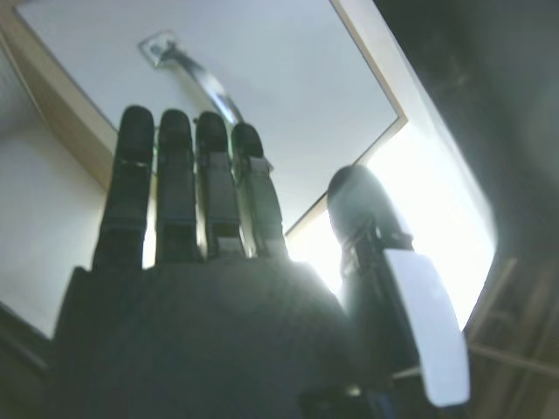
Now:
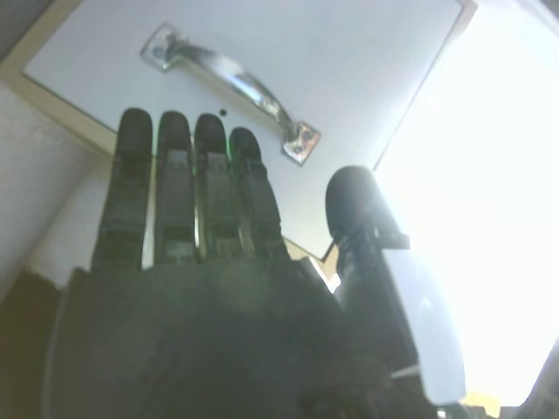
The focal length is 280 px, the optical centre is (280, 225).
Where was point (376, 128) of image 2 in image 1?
[317, 178]
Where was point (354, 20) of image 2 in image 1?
[321, 91]
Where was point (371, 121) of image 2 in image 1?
[315, 172]
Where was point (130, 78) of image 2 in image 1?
[122, 61]
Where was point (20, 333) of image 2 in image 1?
out of view
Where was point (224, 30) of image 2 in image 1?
[219, 56]
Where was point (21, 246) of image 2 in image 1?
out of view
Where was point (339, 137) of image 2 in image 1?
[287, 175]
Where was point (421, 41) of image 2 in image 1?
[366, 125]
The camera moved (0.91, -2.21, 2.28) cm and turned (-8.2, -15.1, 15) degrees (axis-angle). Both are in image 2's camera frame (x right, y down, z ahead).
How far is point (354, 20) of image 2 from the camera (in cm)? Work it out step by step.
Match in image 1: (321, 91)
Lens distortion: too large to triangulate
Estimated depth: about 23.2 cm
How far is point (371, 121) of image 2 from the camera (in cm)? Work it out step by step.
Match in image 1: (315, 172)
Lens distortion: small
Corrected for the turn = (315, 172) rotated by (8.2, 15.1, -15) degrees = (374, 106)
Parallax in y = 106 - 121 = -15 px
Pixels from centre = 106 - 225 = -119 px
Depth = (focal length * move down - pixels from centre * move ahead) / parallax = (280 * (-2.21) - (-119) * 2.28) / (-15) = (-618.8 - (-271.32)) / (-15) = -347.48 / (-15) = 23.2 cm
